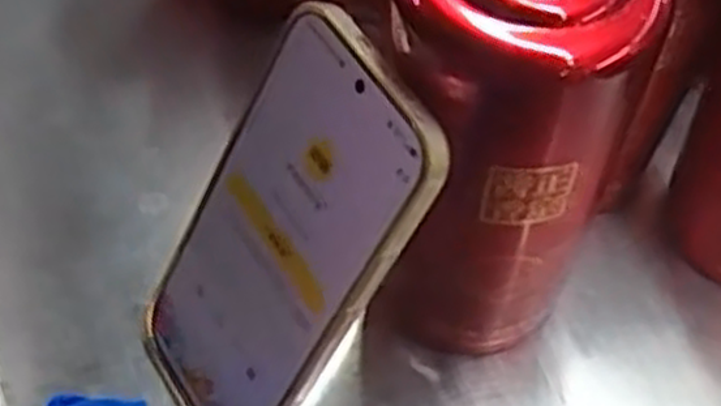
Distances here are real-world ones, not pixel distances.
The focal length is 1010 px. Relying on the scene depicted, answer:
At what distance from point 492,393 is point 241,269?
11.2 centimetres

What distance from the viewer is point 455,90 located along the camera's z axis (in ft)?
0.973

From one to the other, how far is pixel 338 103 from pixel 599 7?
83mm

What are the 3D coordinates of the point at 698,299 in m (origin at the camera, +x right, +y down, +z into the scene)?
(0.146, 0.042, 0.425)

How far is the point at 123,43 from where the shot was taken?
49.8 cm

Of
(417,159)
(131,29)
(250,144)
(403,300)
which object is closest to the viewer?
(417,159)

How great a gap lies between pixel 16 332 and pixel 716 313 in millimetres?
281

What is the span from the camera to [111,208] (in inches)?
17.33

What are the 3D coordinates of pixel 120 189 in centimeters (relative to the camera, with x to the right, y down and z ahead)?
(-10.0, -0.6, 44.6)

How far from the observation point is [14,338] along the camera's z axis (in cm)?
40.1

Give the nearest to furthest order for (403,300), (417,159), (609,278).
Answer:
(417,159)
(403,300)
(609,278)

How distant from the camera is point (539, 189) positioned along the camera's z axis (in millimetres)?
310

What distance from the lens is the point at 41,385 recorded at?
0.390 meters

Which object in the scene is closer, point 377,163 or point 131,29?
point 377,163

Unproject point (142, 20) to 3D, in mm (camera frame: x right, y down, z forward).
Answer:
(-103, -87, 504)

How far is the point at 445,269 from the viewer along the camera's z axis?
1.201ft

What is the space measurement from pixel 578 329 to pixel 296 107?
160 mm

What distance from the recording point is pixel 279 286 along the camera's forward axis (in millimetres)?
336

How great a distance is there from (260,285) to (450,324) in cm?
7.9

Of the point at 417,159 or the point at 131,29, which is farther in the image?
the point at 131,29

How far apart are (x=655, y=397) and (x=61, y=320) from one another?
233 millimetres

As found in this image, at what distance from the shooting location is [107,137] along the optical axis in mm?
467

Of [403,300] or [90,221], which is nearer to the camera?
[403,300]
